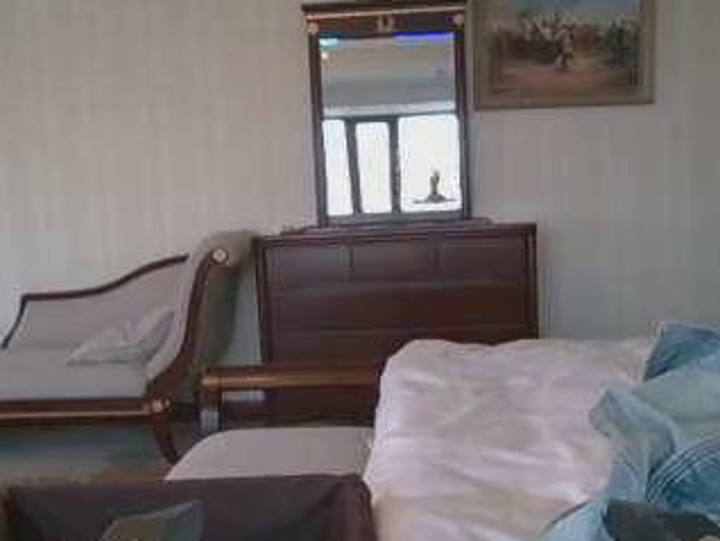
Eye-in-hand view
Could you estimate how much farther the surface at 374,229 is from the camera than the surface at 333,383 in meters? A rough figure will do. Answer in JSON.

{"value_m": 1.5}

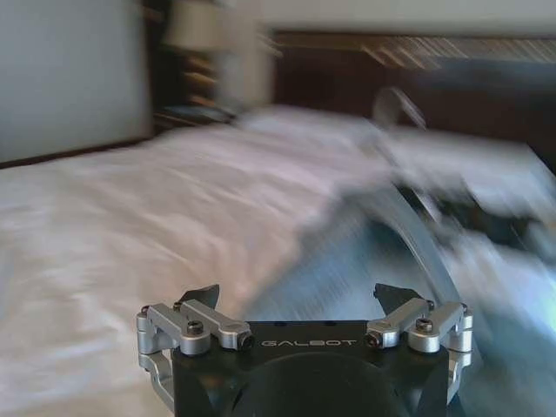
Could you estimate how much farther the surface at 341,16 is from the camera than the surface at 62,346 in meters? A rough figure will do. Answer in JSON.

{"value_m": 1.4}

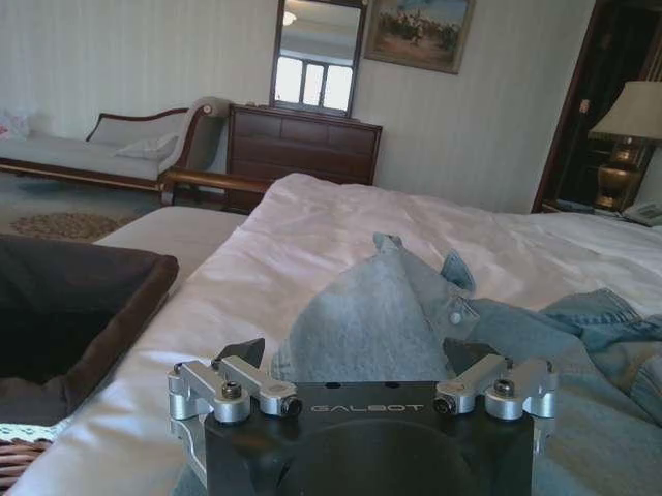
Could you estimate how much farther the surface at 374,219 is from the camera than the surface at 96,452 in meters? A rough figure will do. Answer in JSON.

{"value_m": 0.9}

